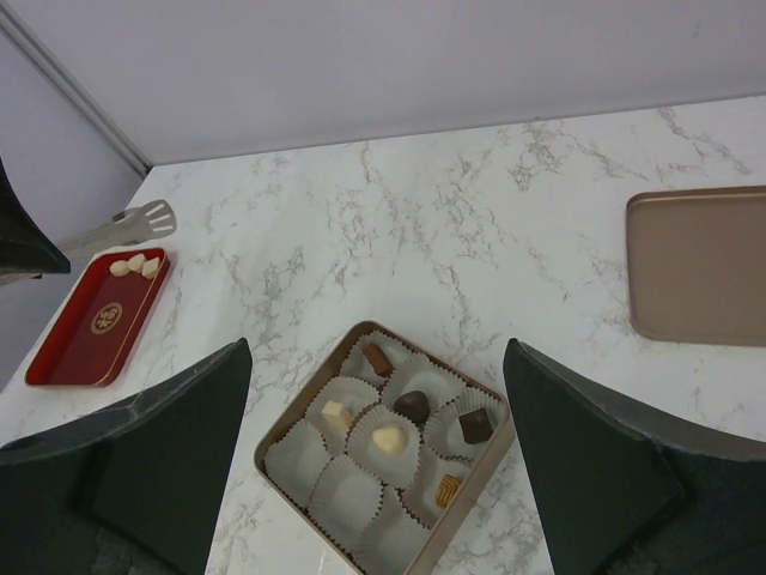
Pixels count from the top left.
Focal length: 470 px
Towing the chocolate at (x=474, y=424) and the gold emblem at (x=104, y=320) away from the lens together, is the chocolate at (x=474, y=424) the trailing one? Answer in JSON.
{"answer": "yes"}
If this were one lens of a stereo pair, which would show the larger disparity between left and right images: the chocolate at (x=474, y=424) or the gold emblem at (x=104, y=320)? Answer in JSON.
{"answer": "the chocolate"}
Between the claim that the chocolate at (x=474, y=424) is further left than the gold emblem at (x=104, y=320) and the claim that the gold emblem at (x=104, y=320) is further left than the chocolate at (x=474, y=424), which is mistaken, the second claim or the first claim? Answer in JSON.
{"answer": "the first claim"}
